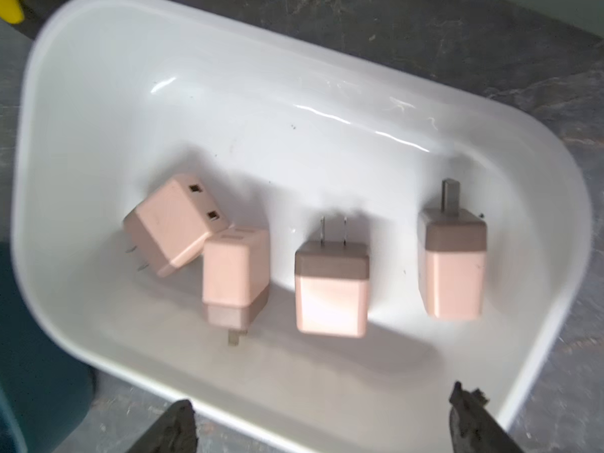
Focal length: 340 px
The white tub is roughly 16 cm across.
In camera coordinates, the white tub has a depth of 21 cm.
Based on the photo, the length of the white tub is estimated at 25 cm.
